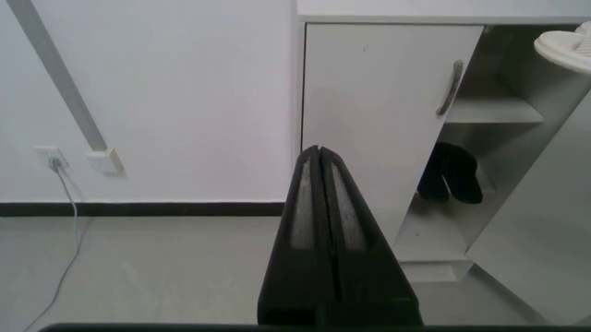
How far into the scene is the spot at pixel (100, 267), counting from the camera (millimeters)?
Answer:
1065 millimeters.
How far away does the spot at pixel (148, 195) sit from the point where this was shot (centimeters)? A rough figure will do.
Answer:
115 centimeters.
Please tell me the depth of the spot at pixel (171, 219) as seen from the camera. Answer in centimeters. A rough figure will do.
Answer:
120 centimeters.
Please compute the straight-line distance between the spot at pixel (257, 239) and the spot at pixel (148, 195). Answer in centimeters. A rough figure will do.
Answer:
45 centimeters.
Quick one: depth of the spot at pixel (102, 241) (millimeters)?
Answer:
1134 millimeters.
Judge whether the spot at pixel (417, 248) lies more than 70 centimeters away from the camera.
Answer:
Yep.
